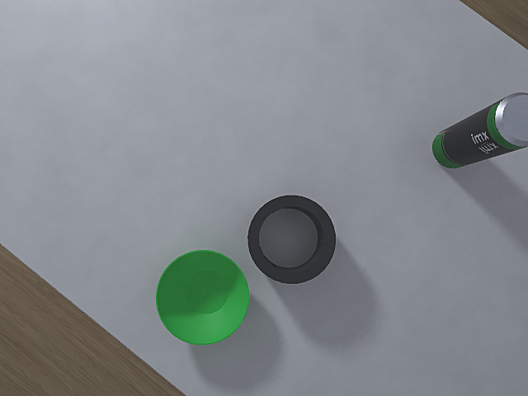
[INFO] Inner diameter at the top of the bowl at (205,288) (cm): 10.6
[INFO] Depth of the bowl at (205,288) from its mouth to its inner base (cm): 3.2
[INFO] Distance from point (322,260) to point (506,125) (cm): 22.5
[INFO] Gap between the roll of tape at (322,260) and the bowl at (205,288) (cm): 1.8
